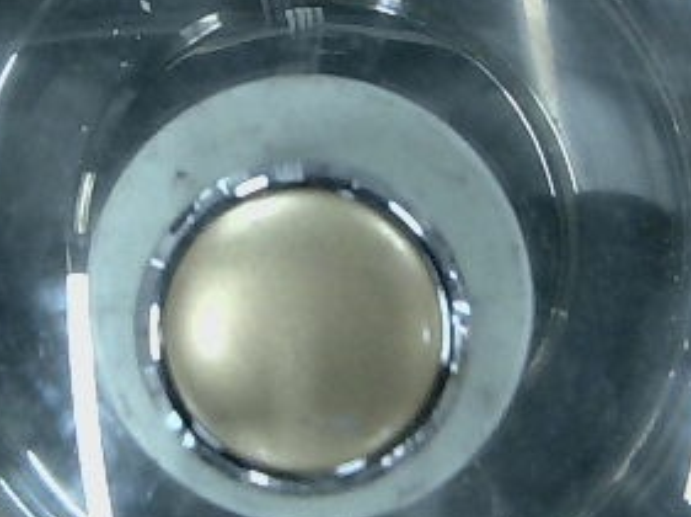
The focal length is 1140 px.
The width across the knob works out to 37mm.
